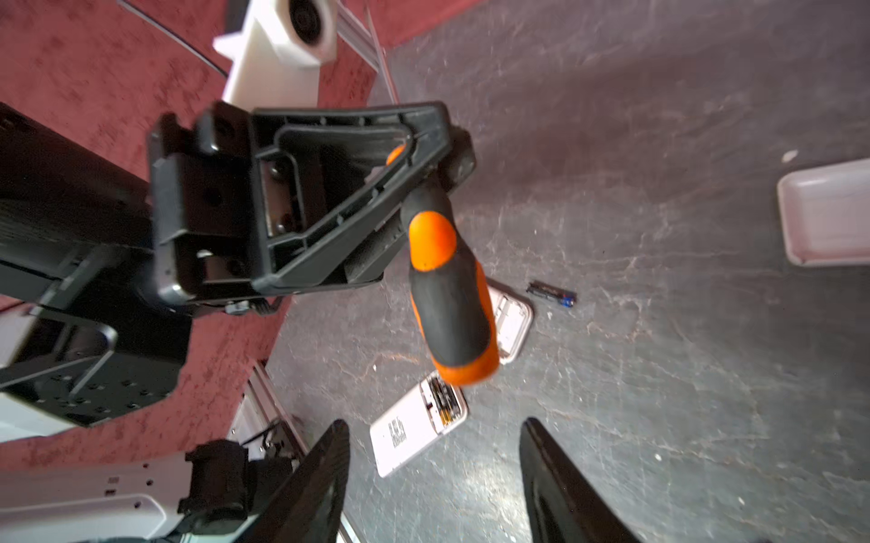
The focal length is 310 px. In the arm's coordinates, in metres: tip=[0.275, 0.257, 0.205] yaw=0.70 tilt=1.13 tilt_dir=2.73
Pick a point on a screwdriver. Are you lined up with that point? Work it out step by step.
Screwdriver: at (450, 291)
Going straight down, the gripper lands at: (610, 433)
Offset right in the picture ≈ 0.021 m (measured in the arm's xy plane; from this camera angle, the point appears left of the landing spot)
Offset up in the picture ≈ 0.036 m
Picture right, in the arm's axes = (cos(yaw), sin(yaw)) = (cos(0.70), sin(0.70)) = (0.765, 0.644)
Picture up, in the arm's axes = (-sin(yaw), cos(yaw)) = (-0.644, 0.765)
Move = offset right × picture right + offset up × picture up = 0.021 × (0.765, 0.644) + 0.036 × (-0.644, 0.765) = (-0.007, 0.041) m
Goal = tip + move = (0.275, 0.257) + (-0.007, 0.041) = (0.268, 0.298) m
Length of the move = √((-0.007)² + 0.041²) = 0.042 m
Lined up (within 0.02 m)? 0.042 ≥ 0.02, so no
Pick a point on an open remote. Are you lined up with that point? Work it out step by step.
Open remote: at (413, 432)
Going straight down, the gripper lands at: (610, 433)
Offset right in the picture ≈ -0.181 m
Offset up in the picture ≈ 0.002 m
Picture right, in the arm's axes = (cos(yaw), sin(yaw)) = (cos(0.70), sin(0.70)) = (0.765, 0.644)
Picture up, in the arm's axes = (-sin(yaw), cos(yaw)) = (-0.644, 0.765)
Move = offset right × picture right + offset up × picture up = -0.181 × (0.765, 0.644) + 0.002 × (-0.644, 0.765) = (-0.140, -0.115) m
Goal = tip + move = (0.275, 0.257) + (-0.140, -0.115) = (0.135, 0.142) m
Length of the move = √((-0.140)² + (-0.115)²) = 0.181 m
Lined up (within 0.02 m)? 0.181 ≥ 0.02, so no
